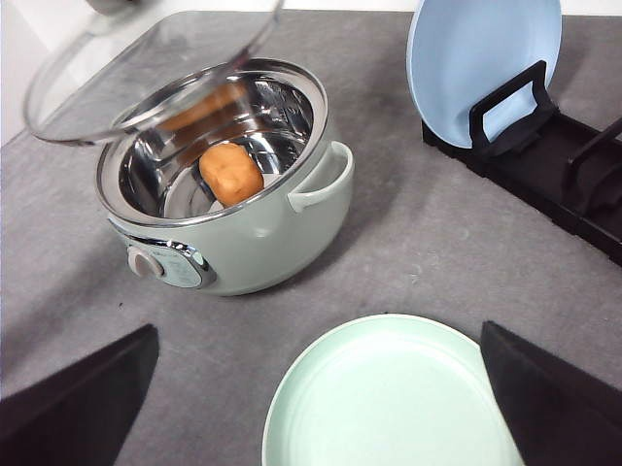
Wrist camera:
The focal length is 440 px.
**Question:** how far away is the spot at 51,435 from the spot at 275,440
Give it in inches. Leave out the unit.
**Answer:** 12.1

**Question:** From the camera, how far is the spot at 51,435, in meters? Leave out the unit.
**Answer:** 0.074

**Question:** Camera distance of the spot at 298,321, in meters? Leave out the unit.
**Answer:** 0.431

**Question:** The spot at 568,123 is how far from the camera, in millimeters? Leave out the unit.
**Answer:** 488

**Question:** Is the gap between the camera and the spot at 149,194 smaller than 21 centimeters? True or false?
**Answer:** false

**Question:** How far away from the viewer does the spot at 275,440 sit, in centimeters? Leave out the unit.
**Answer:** 35.2

